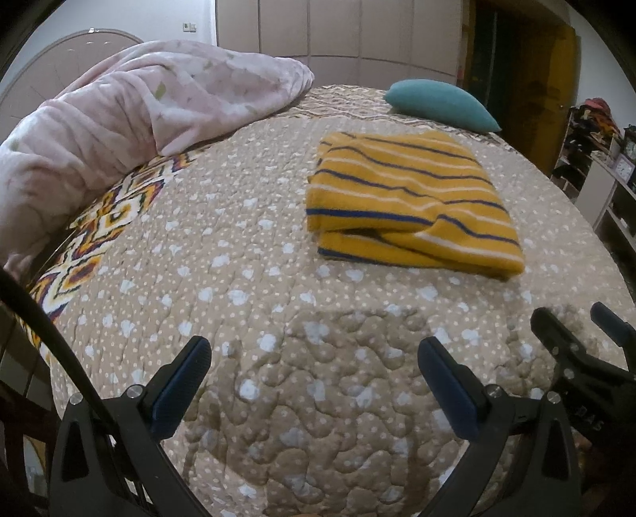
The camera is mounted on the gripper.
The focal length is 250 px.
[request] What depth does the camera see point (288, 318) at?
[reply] roughly 16.7 centimetres
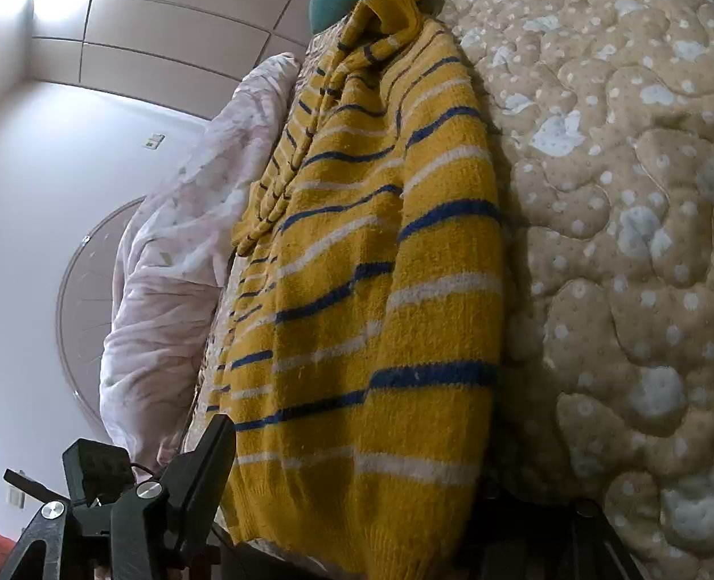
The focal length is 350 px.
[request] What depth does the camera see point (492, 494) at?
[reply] roughly 8.6 centimetres
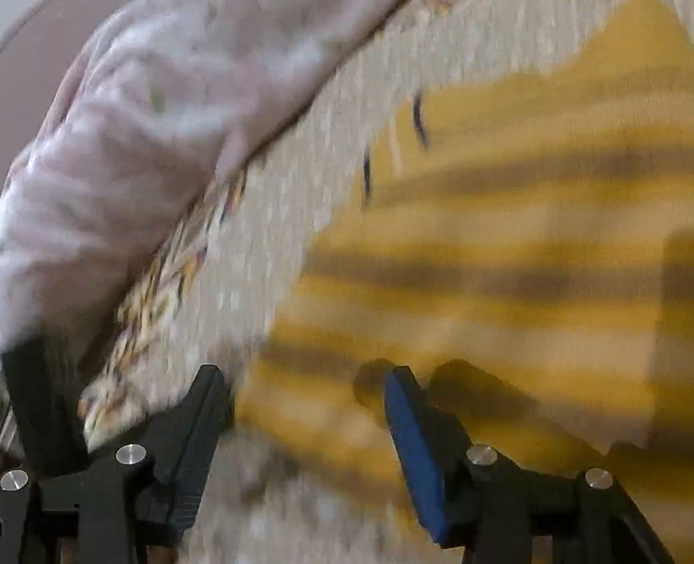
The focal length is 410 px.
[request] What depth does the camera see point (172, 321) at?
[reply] roughly 40.6 centimetres
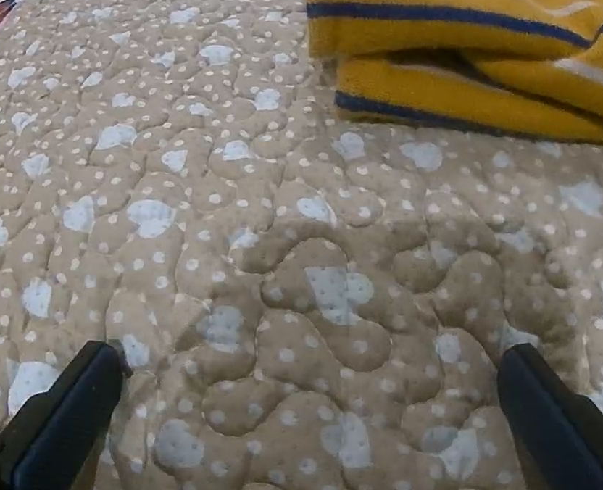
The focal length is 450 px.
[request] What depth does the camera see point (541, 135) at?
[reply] roughly 15.0 centimetres
